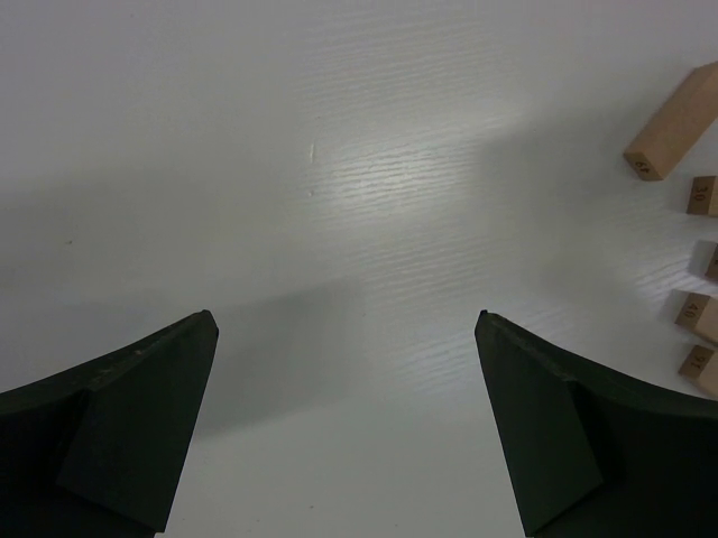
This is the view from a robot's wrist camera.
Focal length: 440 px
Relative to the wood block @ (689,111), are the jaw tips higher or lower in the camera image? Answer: Lower
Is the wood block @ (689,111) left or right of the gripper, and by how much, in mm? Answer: Right by 204 millimetres
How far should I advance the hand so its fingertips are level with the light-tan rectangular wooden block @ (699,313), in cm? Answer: 8.1 centimetres
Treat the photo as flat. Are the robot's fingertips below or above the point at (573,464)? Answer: Above
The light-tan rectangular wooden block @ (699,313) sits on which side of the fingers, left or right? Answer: Right
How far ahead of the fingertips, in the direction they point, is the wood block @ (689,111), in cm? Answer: 15.7 centimetres
